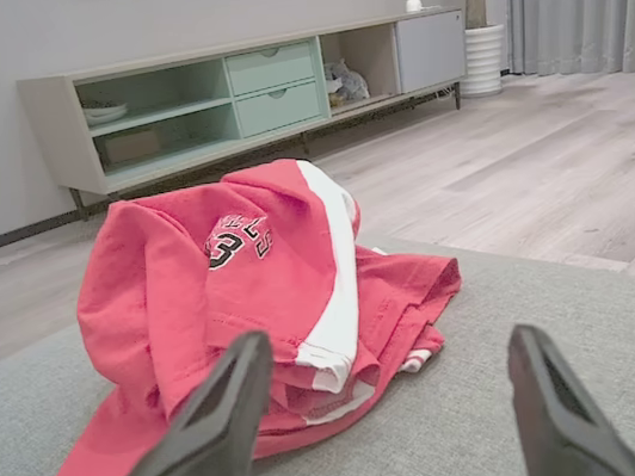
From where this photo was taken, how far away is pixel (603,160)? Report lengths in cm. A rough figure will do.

187

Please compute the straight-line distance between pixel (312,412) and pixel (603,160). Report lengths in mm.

1875

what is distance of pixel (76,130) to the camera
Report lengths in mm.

1906

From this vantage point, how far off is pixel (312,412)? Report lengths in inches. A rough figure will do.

11

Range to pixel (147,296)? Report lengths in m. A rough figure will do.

0.33

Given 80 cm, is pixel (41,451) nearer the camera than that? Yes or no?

Yes

